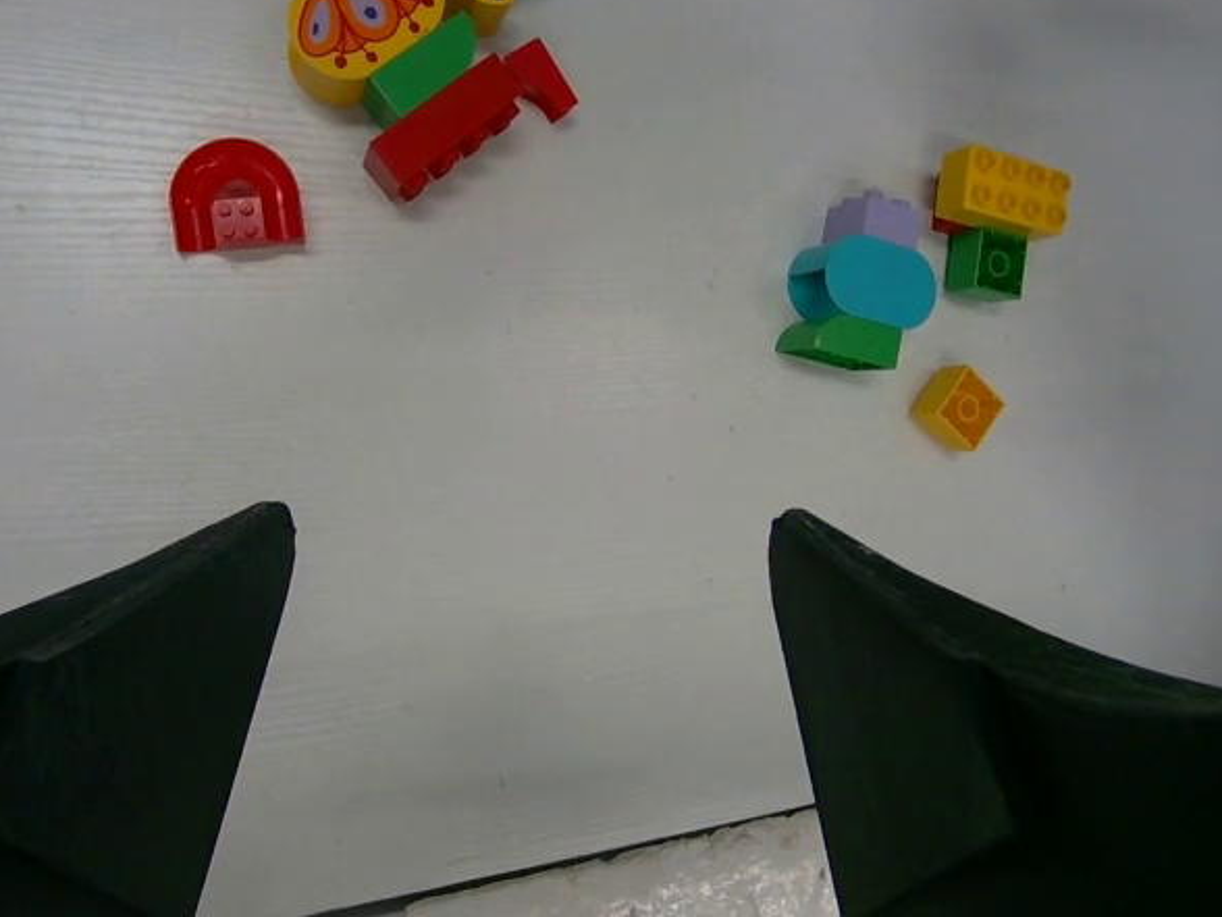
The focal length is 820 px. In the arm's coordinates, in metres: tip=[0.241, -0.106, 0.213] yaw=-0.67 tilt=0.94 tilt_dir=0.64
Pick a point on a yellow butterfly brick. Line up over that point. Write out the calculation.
Yellow butterfly brick: at (366, 17)
Going straight down, the gripper lands at: (381, 473)
Error right in the picture ≈ -0.012 m
Error up in the picture ≈ 0.170 m
Picture right, in the arm's axes = (cos(yaw), sin(yaw)) = (cos(-0.67), sin(-0.67)) = (0.784, -0.621)
Picture up, in the arm's axes = (-sin(yaw), cos(yaw)) = (0.621, 0.784)
Move = error right × picture right + error up × picture up = -0.012 × (0.784, -0.621) + 0.170 × (0.621, 0.784) = (0.096, 0.141) m
Target = tip + move = (0.241, -0.106) + (0.096, 0.141) = (0.337, 0.035) m
Length of the move = √(0.096² + 0.141²) = 0.171 m
Lined up already (within 0.02 m)? 0.171 ≥ 0.02, so no
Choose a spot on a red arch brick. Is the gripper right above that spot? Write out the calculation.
Red arch brick: at (237, 198)
Going straight down, the gripper lands at: (381, 473)
Error right in the picture ≈ -0.057 m
Error up in the picture ≈ 0.103 m
Picture right, in the arm's axes = (cos(yaw), sin(yaw)) = (cos(-0.67), sin(-0.67)) = (0.784, -0.621)
Picture up, in the arm's axes = (-sin(yaw), cos(yaw)) = (0.621, 0.784)
Move = error right × picture right + error up × picture up = -0.057 × (0.784, -0.621) + 0.103 × (0.621, 0.784) = (0.019, 0.116) m
Target = tip + move = (0.241, -0.106) + (0.019, 0.116) = (0.260, 0.010) m
Length of the move = √(0.019² + 0.116²) = 0.118 m
Lined up (within 0.02 m)? 0.118 ≥ 0.02, so no
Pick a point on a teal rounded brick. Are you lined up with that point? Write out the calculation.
Teal rounded brick: at (863, 279)
Going straight down, the gripper lands at: (381, 473)
Error right in the picture ≈ 0.211 m
Error up in the picture ≈ 0.088 m
Picture right, in the arm's axes = (cos(yaw), sin(yaw)) = (cos(-0.67), sin(-0.67)) = (0.784, -0.621)
Picture up, in the arm's axes = (-sin(yaw), cos(yaw)) = (0.621, 0.784)
Move = error right × picture right + error up × picture up = 0.211 × (0.784, -0.621) + 0.088 × (0.621, 0.784) = (0.220, -0.062) m
Target = tip + move = (0.241, -0.106) + (0.220, -0.062) = (0.461, -0.168) m
Length of the move = √(0.220² + (-0.062)²) = 0.229 m
Lined up (within 0.02 m)? 0.229 ≥ 0.02, so no
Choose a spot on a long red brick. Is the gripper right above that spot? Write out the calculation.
Long red brick: at (472, 119)
Going straight down, the gripper lands at: (381, 473)
Error right in the picture ≈ 0.029 m
Error up in the picture ≈ 0.138 m
Picture right, in the arm's axes = (cos(yaw), sin(yaw)) = (cos(-0.67), sin(-0.67)) = (0.784, -0.621)
Picture up, in the arm's axes = (-sin(yaw), cos(yaw)) = (0.621, 0.784)
Move = error right × picture right + error up × picture up = 0.029 × (0.784, -0.621) + 0.138 × (0.621, 0.784) = (0.108, 0.090) m
Target = tip + move = (0.241, -0.106) + (0.108, 0.090) = (0.349, -0.016) m
Length of the move = √(0.108² + 0.090²) = 0.141 m
Lined up (within 0.02 m)? 0.141 ≥ 0.02, so no
